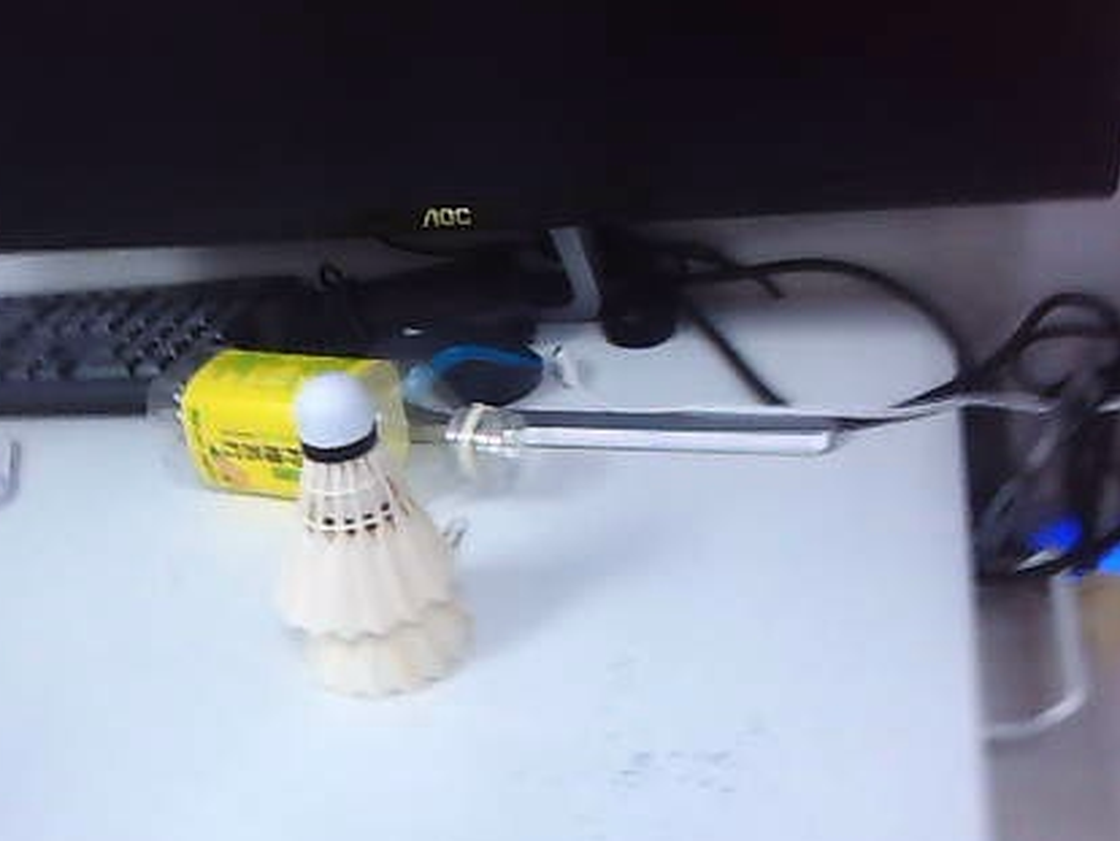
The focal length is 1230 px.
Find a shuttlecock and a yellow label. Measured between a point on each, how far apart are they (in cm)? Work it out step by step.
Shuttlecock: at (369, 580), depth ≈ 41.3 cm
Yellow label: at (236, 404), depth ≈ 53.6 cm
Offset across the image ≈ 9.4 cm
Depth offset = 53.6 − 41.3 = 12.3 cm
Straight-line distance = √(offset across the image² + depth offset²) = √(9.4² + 12.3²) = 15.5 cm
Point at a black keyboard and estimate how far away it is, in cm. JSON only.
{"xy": [20, 355], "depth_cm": 69.7}
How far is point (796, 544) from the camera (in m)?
0.464
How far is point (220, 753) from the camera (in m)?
0.428
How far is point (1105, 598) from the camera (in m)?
0.478
